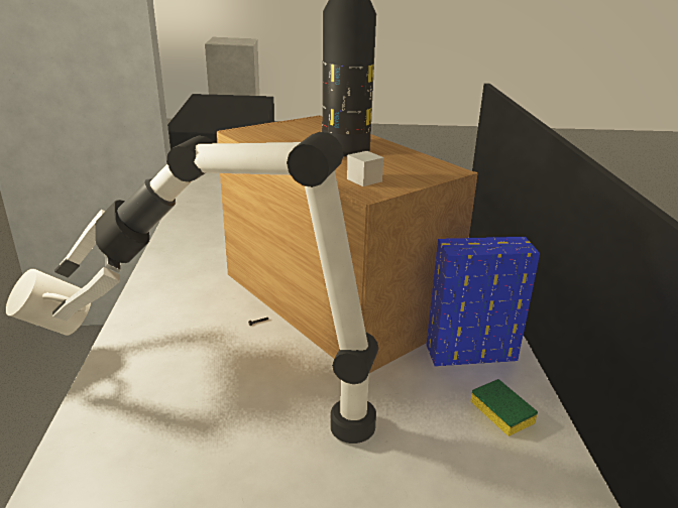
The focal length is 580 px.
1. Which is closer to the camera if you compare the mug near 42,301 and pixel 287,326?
the mug near 42,301
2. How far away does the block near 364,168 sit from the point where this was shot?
roughly 881 mm
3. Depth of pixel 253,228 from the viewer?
roughly 1121 mm
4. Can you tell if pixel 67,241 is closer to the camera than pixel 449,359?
no
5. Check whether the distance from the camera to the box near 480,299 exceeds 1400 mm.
no
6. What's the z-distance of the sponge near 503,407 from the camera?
roughly 876 mm
